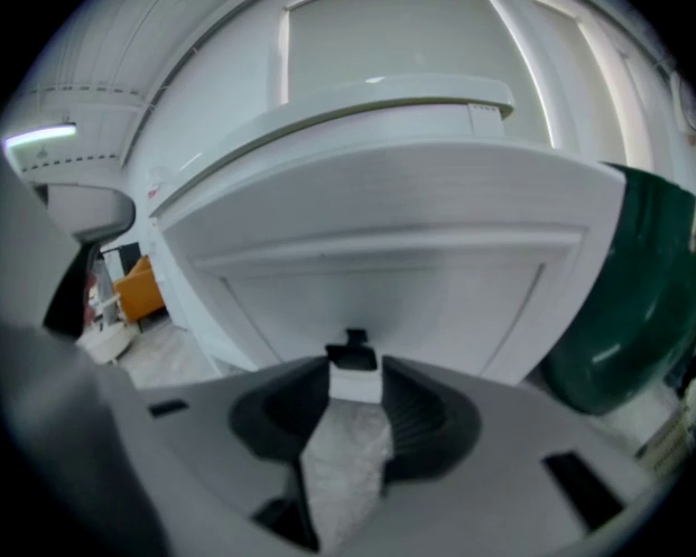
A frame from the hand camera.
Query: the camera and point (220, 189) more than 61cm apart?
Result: no
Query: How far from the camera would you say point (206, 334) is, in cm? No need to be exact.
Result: Estimated at 52cm.
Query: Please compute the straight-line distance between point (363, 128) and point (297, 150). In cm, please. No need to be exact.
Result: Looks like 11cm.
